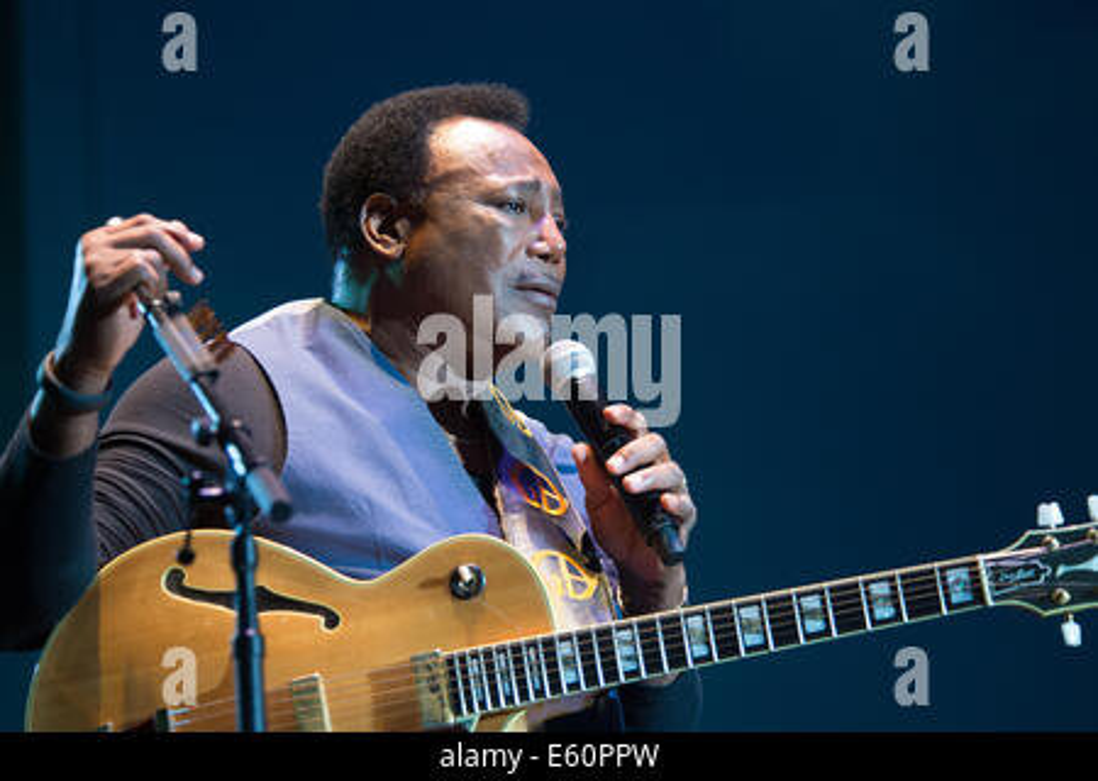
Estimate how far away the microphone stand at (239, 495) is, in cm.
510.8
